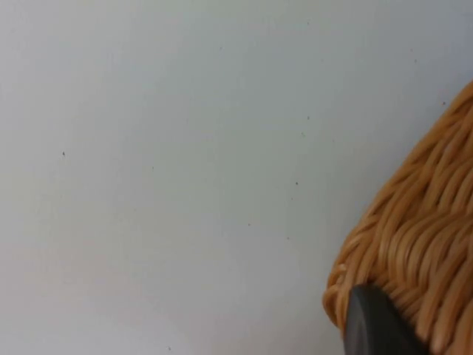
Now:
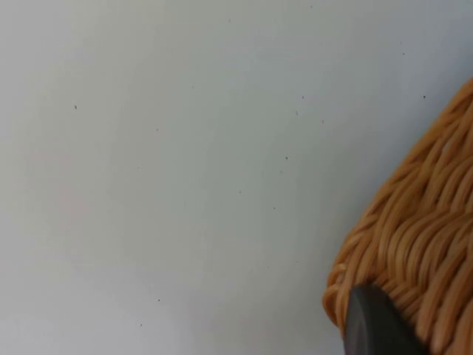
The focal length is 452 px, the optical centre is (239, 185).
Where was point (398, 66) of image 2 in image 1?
[414, 81]
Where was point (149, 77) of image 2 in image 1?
[146, 119]
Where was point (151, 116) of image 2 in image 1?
[151, 159]
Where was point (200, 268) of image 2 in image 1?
[218, 316]
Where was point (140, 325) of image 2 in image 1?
out of view
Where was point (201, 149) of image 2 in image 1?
[208, 189]
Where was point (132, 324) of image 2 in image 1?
out of view
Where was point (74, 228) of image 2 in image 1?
[77, 285]
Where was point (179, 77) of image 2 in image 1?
[178, 116]
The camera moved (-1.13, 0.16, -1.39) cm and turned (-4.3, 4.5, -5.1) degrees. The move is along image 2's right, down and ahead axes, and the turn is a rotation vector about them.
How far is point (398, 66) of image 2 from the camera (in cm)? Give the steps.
Match in image 1: (414, 81)
Lens distortion: small
With the camera's turn undone = (414, 81) rotated by (4.3, -4.5, 5.1) degrees = (387, 62)
Disparity in x = 387 - 398 = -11 px
Pixels from centre = 387 - 239 = 148 px
Depth = (focal length * move right - pixels from centre * move ahead) / disparity = (452 * (-1.13) - 148 * (-1.39)) / (-11) = (-510.76 - (-205.72)) / (-11) = -305.04 / (-11) = 27.7 cm
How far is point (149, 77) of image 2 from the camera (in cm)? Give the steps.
Match in image 1: (146, 119)
Lens distortion: small
With the camera's turn undone = (146, 119) rotated by (4.3, -4.5, 5.1) degrees = (115, 72)
Disparity in x = 115 - 149 = -34 px
Pixels from centre = 115 - 239 = -124 px
Depth = (focal length * move right - pixels from centre * move ahead) / disparity = (452 * (-1.13) - (-124) * (-1.39)) / (-34) = (-510.76 - 172.36) / (-34) = -683.12 / (-34) = 20.1 cm
